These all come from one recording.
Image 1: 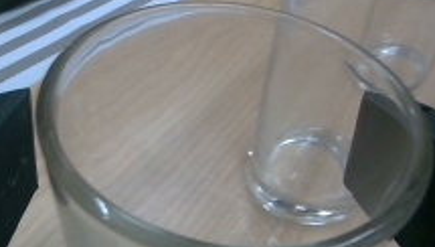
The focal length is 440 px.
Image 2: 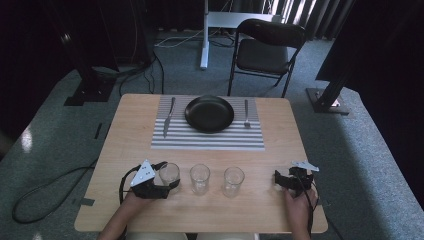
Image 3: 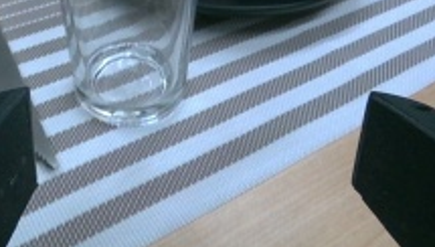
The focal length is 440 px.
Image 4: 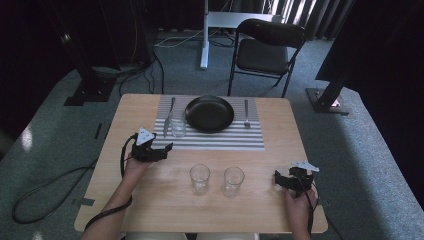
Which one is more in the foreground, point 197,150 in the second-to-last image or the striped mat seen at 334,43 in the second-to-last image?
That would be point 197,150 in the second-to-last image.

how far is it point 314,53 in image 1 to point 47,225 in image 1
Roughly 12.8 centimetres.

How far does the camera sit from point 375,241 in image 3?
Looks like 19.2 centimetres.

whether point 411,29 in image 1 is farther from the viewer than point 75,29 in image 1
no

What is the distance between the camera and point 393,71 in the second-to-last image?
Close to 26.7 centimetres.

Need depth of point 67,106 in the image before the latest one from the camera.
Its depth is about 21.6 centimetres.

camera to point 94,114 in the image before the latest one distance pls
I'd estimate 21.0 centimetres.

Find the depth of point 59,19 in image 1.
Around 29.1 centimetres.

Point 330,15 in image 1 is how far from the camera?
Approximately 13.1 centimetres.

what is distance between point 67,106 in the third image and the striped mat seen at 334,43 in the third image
Around 16.5 centimetres.

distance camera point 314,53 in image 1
About 10.6 centimetres.

